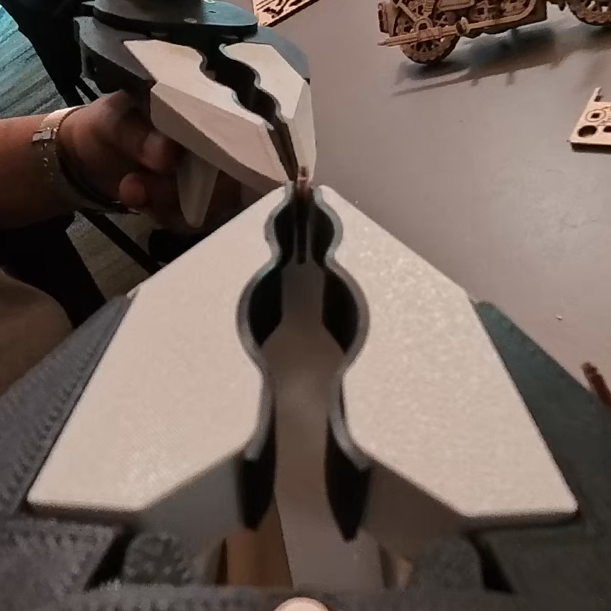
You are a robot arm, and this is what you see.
Compute the depth of the spot at pixel (283,440) in camera coordinates. (Unit: centimetres) Number only.
=> 21.3
Which of the spot at pixel (330,365) or the spot at pixel (600,510) is the shorter distance from the camera?
=> spot at pixel (600,510)
How far back from the lens is the spot at pixel (250,233) in centimetres? Number only.
=> 11.0
How far is the spot at pixel (233,238) away from the spot at pixel (283,440) in centimetres? Number only.
=> 12.0
Is the spot at pixel (524,317) farther from the camera than the spot at pixel (233,238), or is it the other way around?
=> spot at pixel (524,317)
